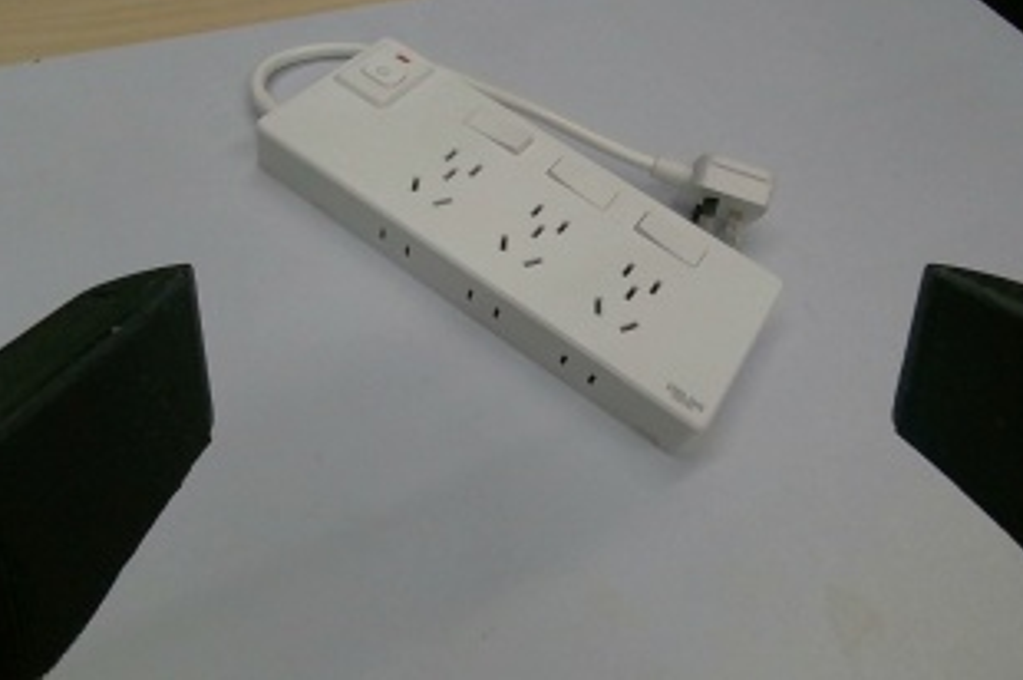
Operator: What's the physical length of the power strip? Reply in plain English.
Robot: Looks like 212 millimetres.
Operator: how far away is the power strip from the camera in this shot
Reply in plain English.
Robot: Close to 274 millimetres.
